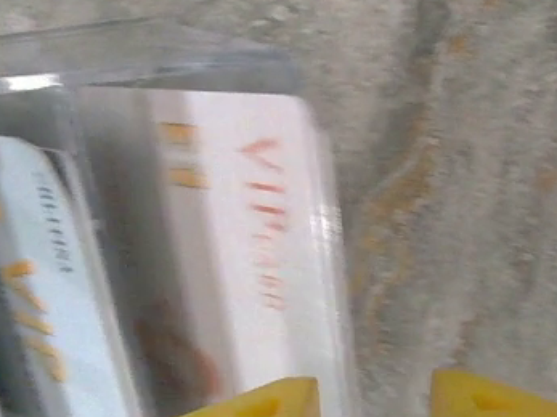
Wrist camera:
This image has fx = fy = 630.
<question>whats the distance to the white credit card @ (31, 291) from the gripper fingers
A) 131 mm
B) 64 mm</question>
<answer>B)</answer>
